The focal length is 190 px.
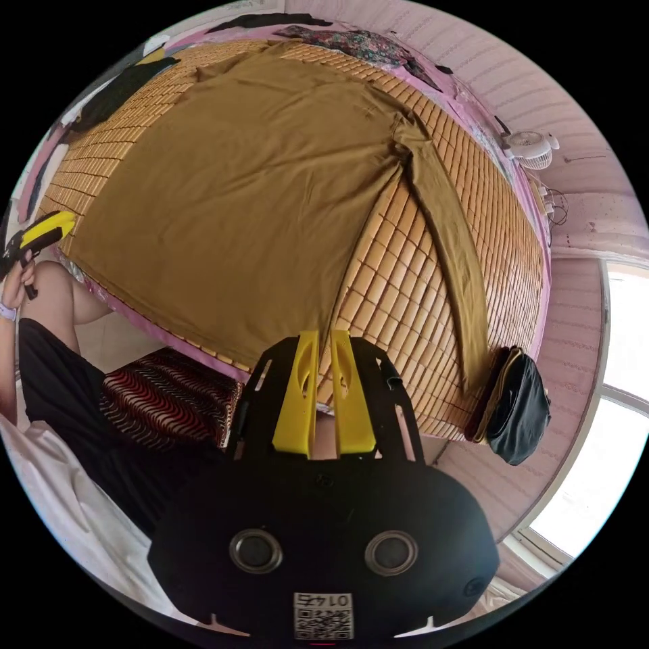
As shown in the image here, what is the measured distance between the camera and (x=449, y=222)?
280 mm

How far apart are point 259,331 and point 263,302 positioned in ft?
0.12

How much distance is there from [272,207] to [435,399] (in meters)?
0.43

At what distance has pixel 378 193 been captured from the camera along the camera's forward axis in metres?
0.24

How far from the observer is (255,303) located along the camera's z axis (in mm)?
222

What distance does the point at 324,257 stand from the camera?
0.770 ft

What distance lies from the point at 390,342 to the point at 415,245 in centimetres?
16.1

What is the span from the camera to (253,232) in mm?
207

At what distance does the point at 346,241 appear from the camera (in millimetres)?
239

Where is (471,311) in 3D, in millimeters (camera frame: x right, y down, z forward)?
(297, -37, 316)

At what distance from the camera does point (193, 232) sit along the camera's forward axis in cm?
18.6

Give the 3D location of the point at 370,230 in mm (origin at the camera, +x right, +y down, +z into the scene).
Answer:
(64, -141, 246)

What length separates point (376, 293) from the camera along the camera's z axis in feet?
0.86

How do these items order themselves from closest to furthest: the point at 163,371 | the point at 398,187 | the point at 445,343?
the point at 398,187 < the point at 445,343 < the point at 163,371

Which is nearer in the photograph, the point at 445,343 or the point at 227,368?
the point at 227,368

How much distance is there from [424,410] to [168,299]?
46.1cm

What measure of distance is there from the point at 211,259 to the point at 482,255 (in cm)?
51.3

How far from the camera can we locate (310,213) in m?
0.22

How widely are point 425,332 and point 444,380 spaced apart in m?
0.12

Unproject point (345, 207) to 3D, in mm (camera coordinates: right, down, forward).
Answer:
(27, -169, 231)

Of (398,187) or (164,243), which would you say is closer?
(164,243)

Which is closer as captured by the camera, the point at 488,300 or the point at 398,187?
the point at 398,187

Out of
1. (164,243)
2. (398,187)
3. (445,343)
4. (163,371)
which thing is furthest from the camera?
(163,371)
